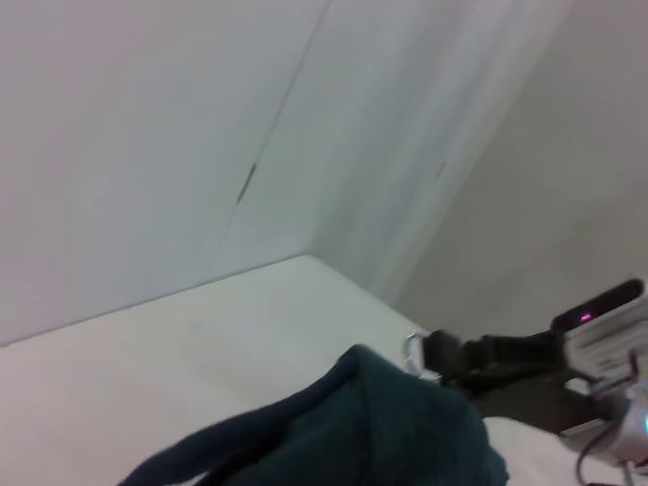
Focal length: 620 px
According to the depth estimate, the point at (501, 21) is 41 inches from the camera.
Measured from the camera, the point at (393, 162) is 39 inches away.
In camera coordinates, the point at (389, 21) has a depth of 27 inches.
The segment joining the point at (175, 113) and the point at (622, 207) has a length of 53 inches.
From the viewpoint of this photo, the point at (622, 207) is 60 inches away.
